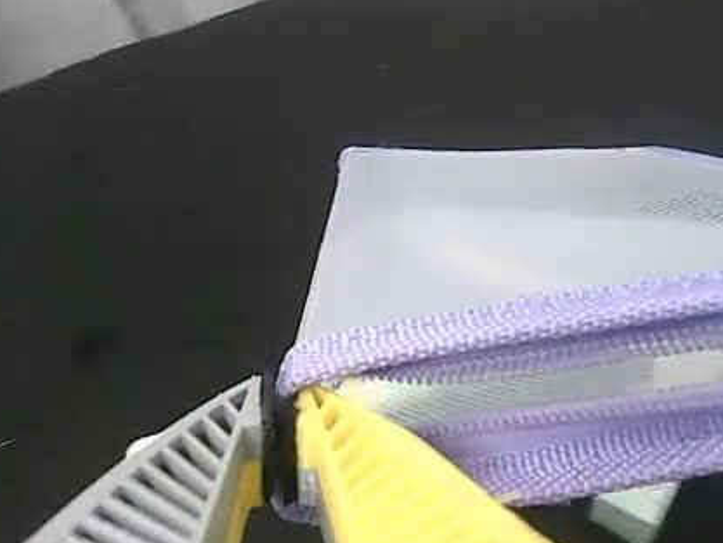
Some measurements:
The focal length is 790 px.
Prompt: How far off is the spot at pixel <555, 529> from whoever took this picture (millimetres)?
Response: 228 millimeters

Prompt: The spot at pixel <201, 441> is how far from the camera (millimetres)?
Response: 116 millimeters

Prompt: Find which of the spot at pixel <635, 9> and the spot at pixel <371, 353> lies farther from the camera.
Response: the spot at pixel <635, 9>

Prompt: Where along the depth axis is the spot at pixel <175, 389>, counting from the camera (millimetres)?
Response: 284 millimeters

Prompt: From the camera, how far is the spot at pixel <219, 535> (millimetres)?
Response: 100 millimeters

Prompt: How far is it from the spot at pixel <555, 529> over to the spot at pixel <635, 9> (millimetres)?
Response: 301 millimeters

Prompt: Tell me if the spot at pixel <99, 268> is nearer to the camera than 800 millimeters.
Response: yes

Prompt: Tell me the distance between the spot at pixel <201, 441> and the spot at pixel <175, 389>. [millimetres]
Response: 174 millimeters

